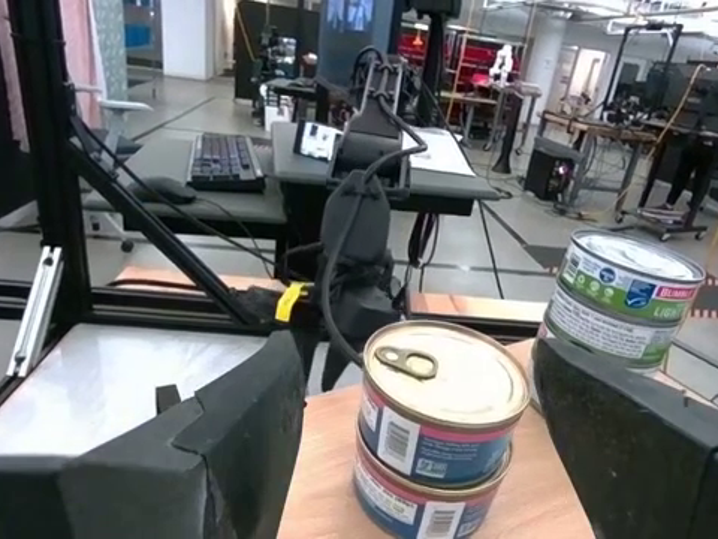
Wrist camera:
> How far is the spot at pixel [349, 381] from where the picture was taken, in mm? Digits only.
524
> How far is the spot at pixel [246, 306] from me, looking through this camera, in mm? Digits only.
663
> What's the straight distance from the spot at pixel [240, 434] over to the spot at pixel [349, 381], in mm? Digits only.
467
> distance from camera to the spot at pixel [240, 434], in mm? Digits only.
68
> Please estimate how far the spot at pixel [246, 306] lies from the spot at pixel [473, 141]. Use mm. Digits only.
4808
